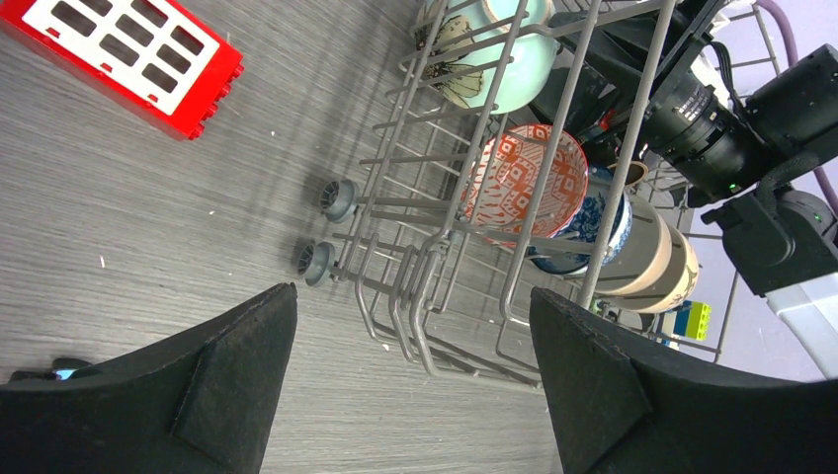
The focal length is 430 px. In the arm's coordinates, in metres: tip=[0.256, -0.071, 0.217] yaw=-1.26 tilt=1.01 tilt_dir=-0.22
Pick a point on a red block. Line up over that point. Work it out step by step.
Red block: pixel (134, 46)
Going straight down, the gripper lands at: (234, 252)
Error right in the image ≈ -0.062 m
Error up in the image ≈ 0.120 m
Image right, in the arm's axes = (cos(yaw), sin(yaw)) = (cos(-1.26), sin(-1.26)) = (0.306, -0.952)
Image up, in the arm's axes = (-sin(yaw), cos(yaw)) = (0.952, 0.306)
Move = error right · image right + error up · image up = -0.062 · (0.306, -0.952) + 0.120 · (0.952, 0.306) = (0.095, 0.096) m
Target = tip + move = (0.256, -0.071) + (0.095, 0.096) = (0.351, 0.025) m
Length of the move = √(0.095² + 0.096²) = 0.135 m
Lined up before moving (within 0.02 m)? 0.135 ≥ 0.02, so no
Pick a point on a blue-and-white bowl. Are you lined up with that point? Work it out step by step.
Blue-and-white bowl: pixel (559, 262)
Going straight down, the gripper lands at: (234, 252)
Error right in the image ≈ 0.286 m
Error up in the image ≈ -0.018 m
Image right, in the arm's axes = (cos(yaw), sin(yaw)) = (cos(-1.26), sin(-1.26)) = (0.306, -0.952)
Image up, in the arm's axes = (-sin(yaw), cos(yaw)) = (0.952, 0.306)
Move = error right · image right + error up · image up = 0.286 · (0.306, -0.952) + (-0.018) · (0.952, 0.306) = (0.070, -0.278) m
Target = tip + move = (0.256, -0.071) + (0.070, -0.278) = (0.326, -0.349) m
Length of the move = √(0.070² + (-0.278)²) = 0.287 m
Lined up (within 0.02 m)? 0.287 ≥ 0.02, so no
